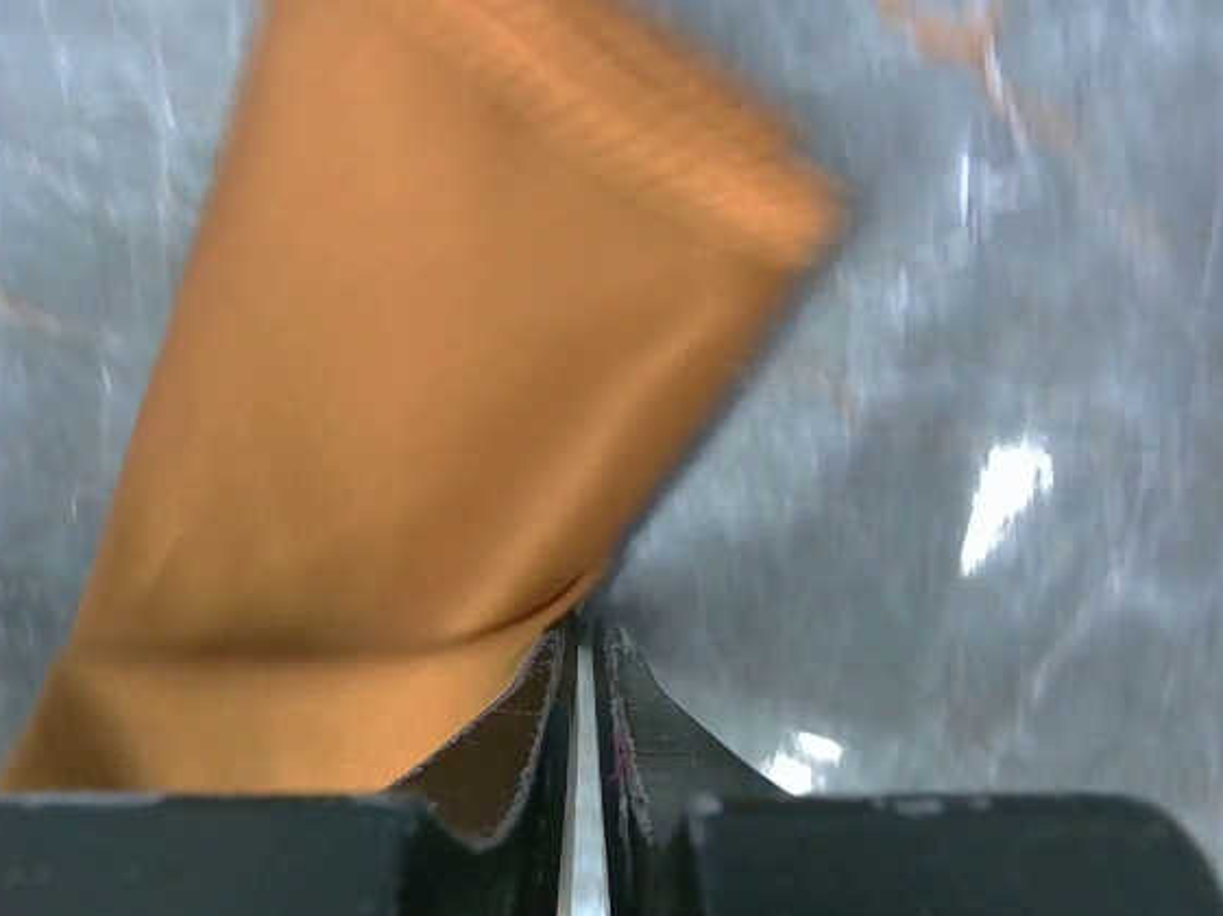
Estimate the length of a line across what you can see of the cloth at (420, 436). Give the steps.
Actual size ≈ 8.7 cm
Opposite edges: (165, 348), (639, 512)
Size in the image = sqrt((639 - 165)^2 + (512 - 348)^2) = 502 px
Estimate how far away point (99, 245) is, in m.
0.17
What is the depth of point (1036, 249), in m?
0.12
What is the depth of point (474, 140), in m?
0.11
